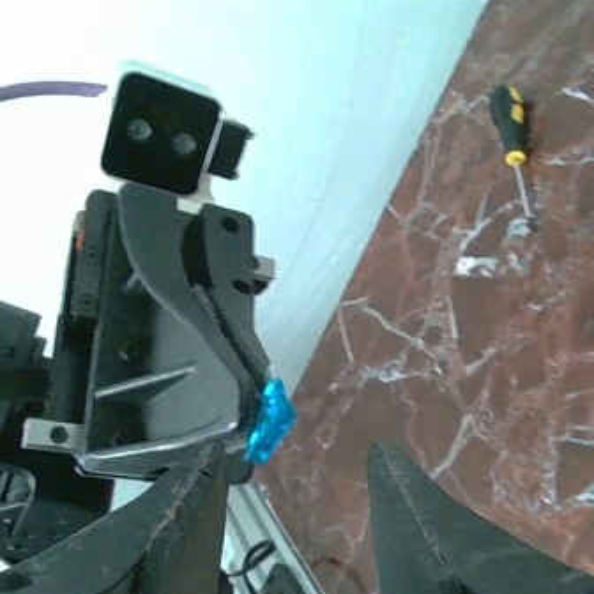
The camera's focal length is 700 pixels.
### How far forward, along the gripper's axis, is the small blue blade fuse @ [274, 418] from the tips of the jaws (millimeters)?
~14 mm

